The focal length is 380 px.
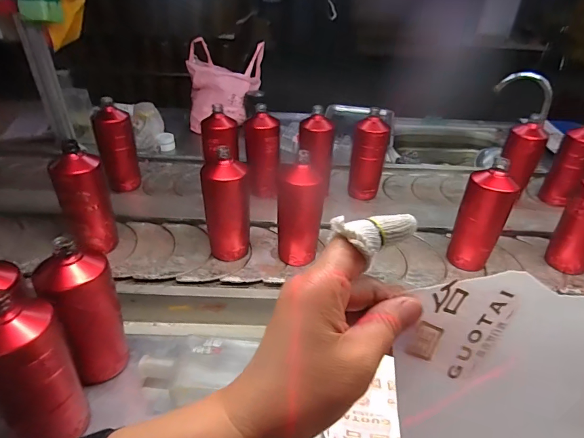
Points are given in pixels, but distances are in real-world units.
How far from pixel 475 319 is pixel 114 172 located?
34.64 inches

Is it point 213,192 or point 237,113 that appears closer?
point 213,192

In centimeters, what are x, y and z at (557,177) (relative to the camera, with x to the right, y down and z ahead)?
(64.1, -10.1, 90.4)

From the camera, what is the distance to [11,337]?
36.3 cm

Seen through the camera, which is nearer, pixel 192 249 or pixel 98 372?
pixel 98 372

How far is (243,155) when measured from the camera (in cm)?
89.0

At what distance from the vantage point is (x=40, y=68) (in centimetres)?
103.7

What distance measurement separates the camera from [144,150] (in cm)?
116.2

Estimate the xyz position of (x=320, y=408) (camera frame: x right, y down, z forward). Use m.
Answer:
(0.014, 0.093, 0.186)

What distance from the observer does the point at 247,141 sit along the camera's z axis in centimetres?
87.6

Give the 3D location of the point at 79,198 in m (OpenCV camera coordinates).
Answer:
(-0.354, -0.033, 0.635)

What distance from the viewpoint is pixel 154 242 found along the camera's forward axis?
0.76m

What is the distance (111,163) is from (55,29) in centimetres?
45.1

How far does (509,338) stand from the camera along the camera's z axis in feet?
0.73

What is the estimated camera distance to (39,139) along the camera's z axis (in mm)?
1209

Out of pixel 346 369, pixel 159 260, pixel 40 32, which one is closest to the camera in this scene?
pixel 346 369

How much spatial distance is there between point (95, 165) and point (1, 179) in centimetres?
46.2

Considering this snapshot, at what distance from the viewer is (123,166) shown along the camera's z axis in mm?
920

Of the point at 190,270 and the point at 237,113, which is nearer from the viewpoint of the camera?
the point at 190,270

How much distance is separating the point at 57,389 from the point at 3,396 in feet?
0.16

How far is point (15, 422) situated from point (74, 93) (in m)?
0.98

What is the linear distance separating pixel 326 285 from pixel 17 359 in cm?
34.0

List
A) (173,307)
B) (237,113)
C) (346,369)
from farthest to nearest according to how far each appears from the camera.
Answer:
(237,113)
(173,307)
(346,369)
